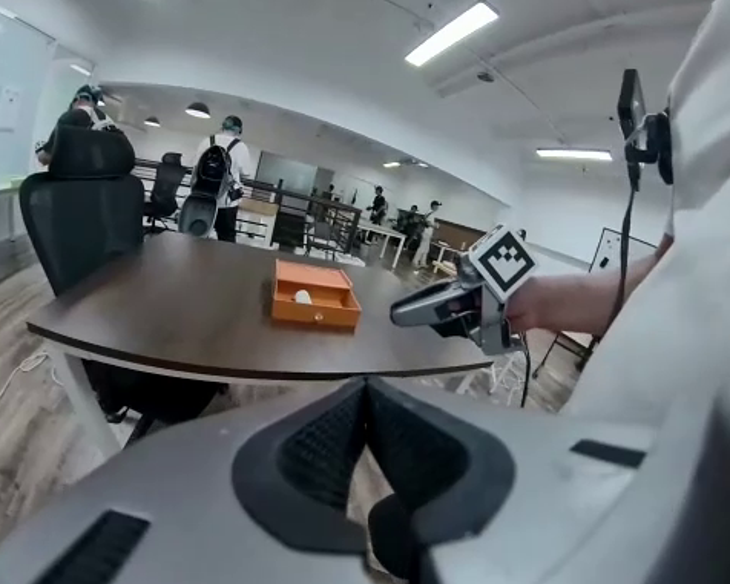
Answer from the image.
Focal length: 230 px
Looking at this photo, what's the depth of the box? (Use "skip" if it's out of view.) 0.74 m
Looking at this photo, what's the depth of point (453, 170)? 3.74 m
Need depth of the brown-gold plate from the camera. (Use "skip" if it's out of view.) skip
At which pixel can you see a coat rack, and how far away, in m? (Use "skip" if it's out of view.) skip
